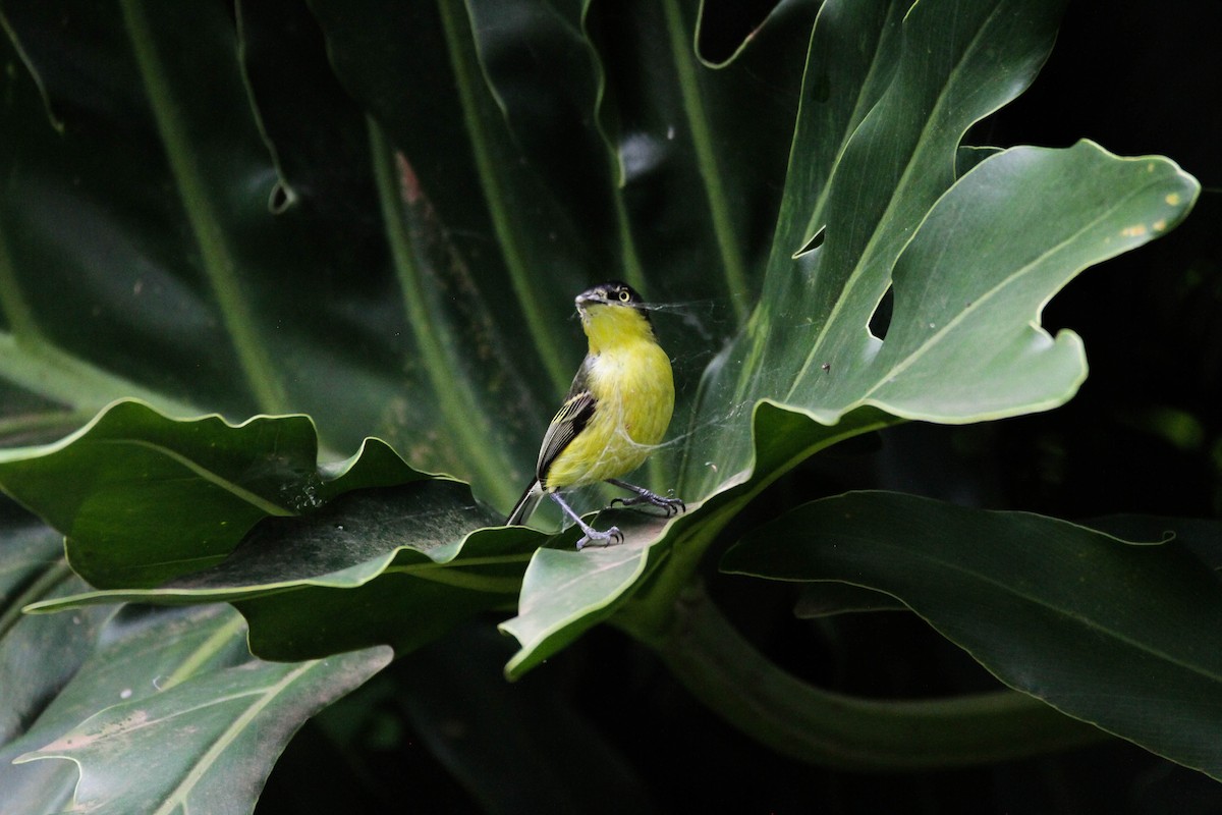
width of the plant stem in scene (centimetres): 2.0
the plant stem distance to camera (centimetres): 50.2
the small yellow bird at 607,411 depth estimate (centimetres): 48.9
